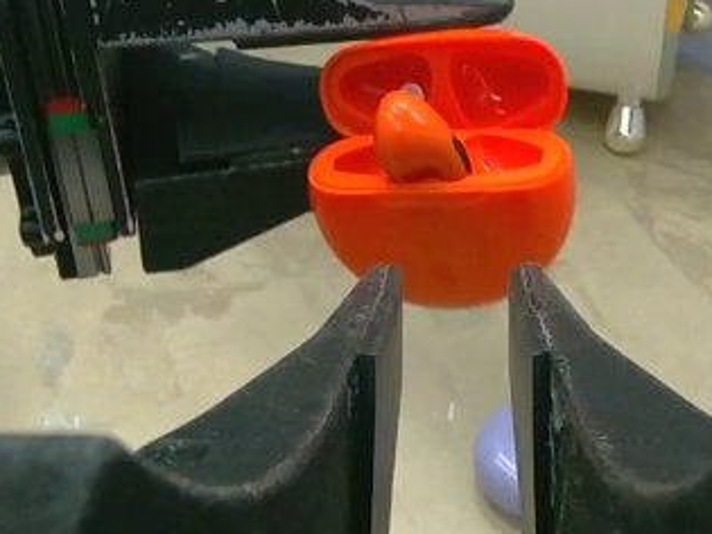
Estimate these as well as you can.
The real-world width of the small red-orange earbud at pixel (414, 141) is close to 1.7 cm.
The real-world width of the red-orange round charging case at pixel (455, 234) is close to 4.8 cm.
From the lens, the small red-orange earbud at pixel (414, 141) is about 15.3 cm away.
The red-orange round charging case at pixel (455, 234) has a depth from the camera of 15.9 cm.
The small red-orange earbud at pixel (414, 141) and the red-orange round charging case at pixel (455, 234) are 1.9 cm apart.
